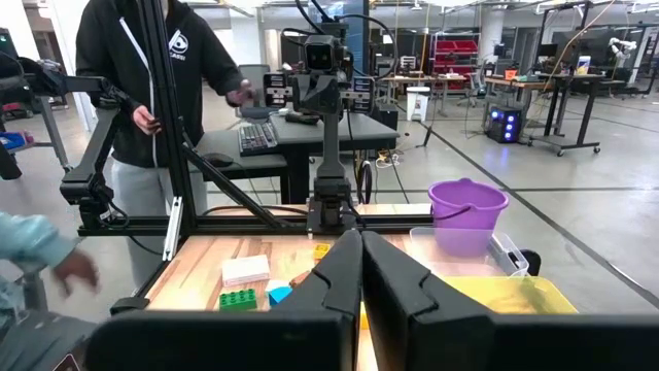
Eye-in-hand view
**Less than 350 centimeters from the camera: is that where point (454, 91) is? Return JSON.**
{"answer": false}

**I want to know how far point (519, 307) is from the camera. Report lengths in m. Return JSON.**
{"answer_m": 0.589}

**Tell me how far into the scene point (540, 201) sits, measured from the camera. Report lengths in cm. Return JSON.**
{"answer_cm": 303.5}

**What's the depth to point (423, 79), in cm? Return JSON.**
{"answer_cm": 503.5}

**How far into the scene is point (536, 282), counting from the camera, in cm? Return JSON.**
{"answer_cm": 57.0}

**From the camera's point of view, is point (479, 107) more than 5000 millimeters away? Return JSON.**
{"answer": true}

